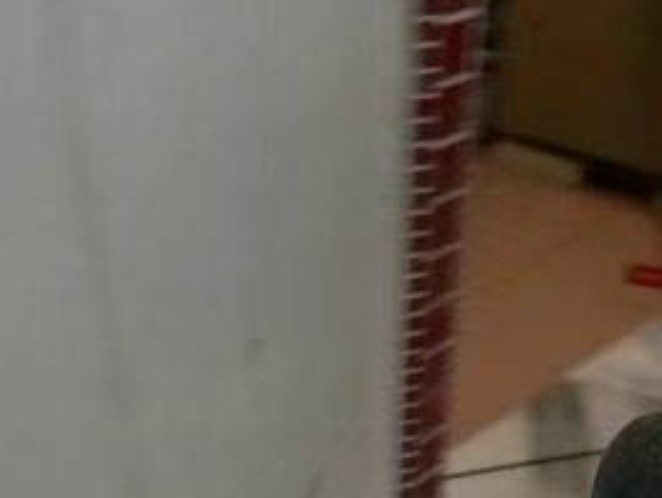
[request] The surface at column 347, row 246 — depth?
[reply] around 0.870 meters
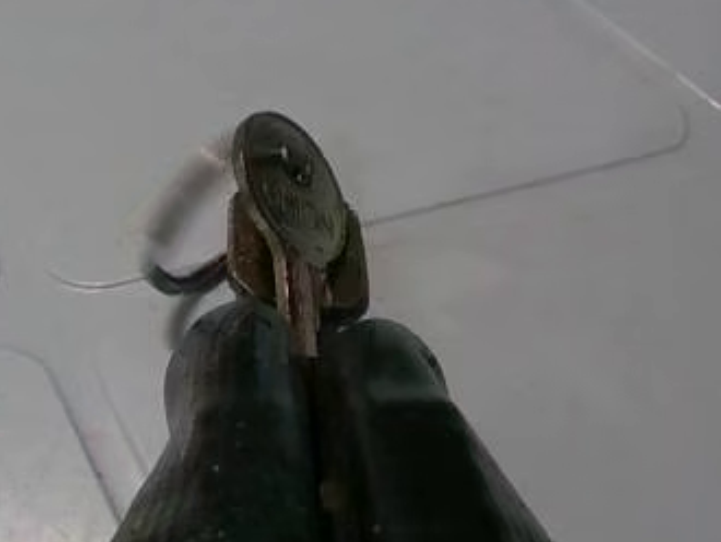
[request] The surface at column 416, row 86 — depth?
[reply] around 0.154 meters
